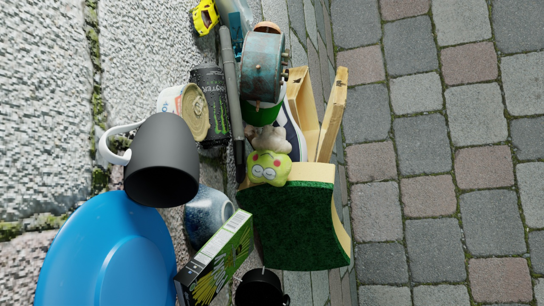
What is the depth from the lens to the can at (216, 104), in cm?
64.5
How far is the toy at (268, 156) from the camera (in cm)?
73.3
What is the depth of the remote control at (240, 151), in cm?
78.1
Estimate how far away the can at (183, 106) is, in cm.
57.0
